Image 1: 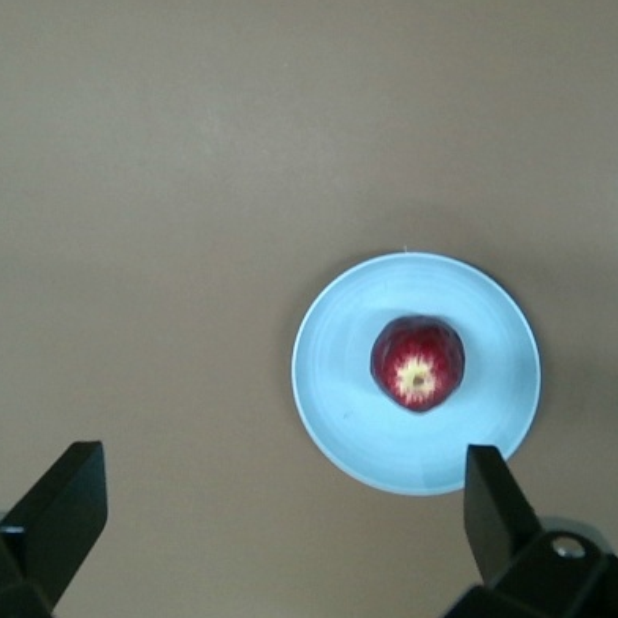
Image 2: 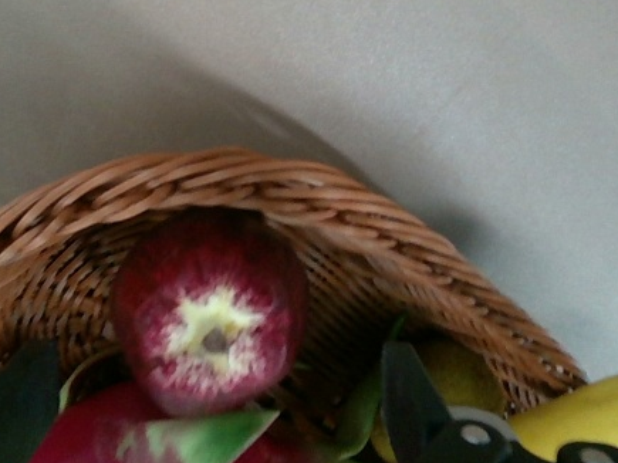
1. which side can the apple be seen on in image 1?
Right
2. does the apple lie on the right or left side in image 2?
Left
